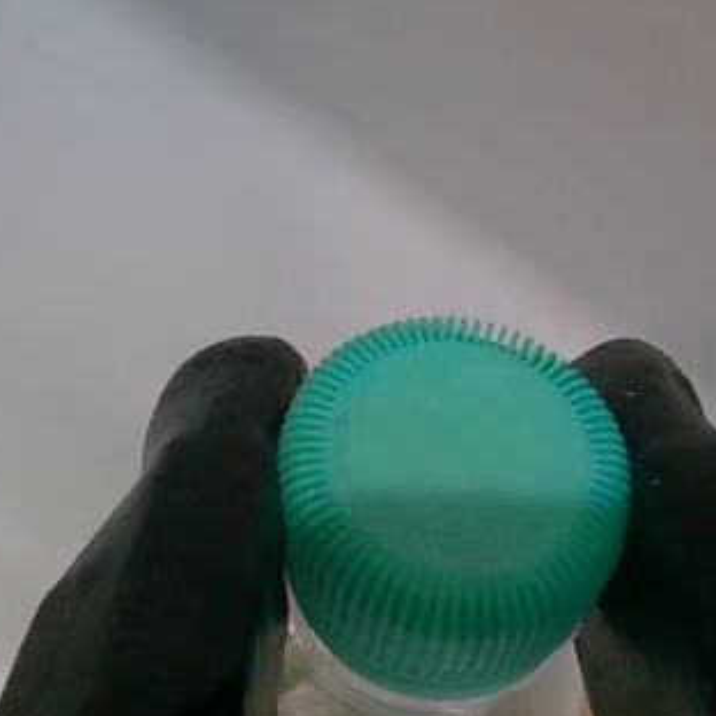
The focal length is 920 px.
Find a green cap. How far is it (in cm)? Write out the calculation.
Pixel: (450, 457)
Opposite edges: (454, 320), (454, 698)
Span in pixels = 698 - 320 = 378 px
True span ≈ 3.4 cm
Depth = focal length * true span / span in pixels = 920 * 3.4 / 378 = 8.3 cm
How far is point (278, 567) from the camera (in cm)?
7.3
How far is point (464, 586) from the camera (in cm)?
7.2
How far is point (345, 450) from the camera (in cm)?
7.8
